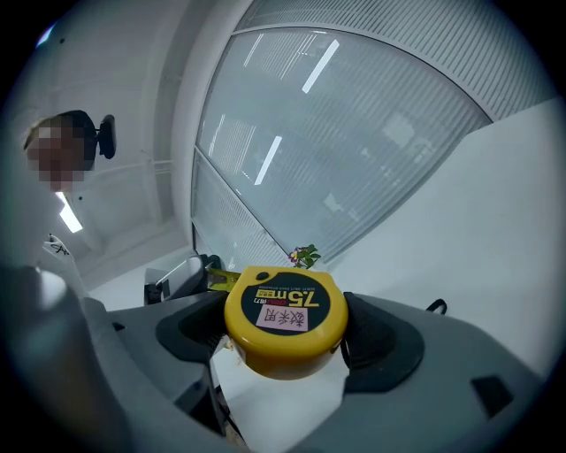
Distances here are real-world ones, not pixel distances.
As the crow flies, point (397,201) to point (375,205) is 3.2 inches.
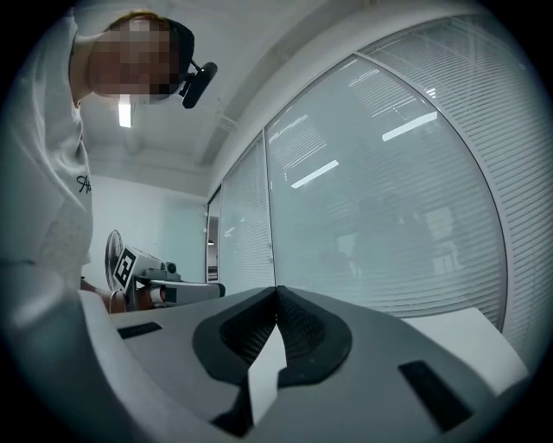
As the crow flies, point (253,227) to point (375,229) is 32.9 inches.
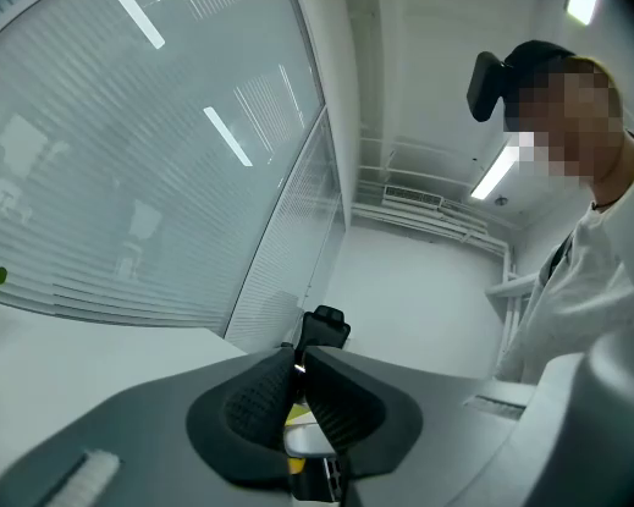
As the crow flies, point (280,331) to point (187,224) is 46.0 inches.
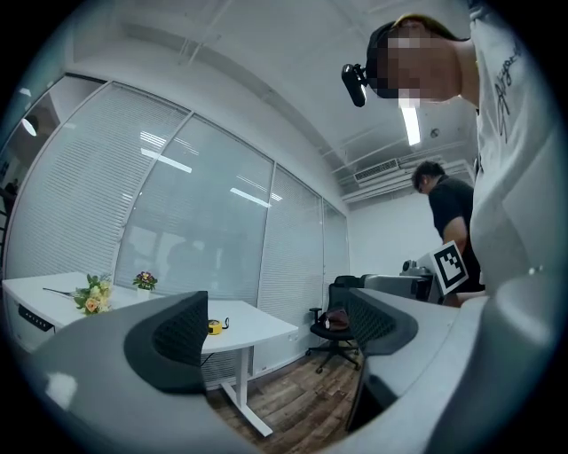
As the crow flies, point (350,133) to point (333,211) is 58.9 inches.
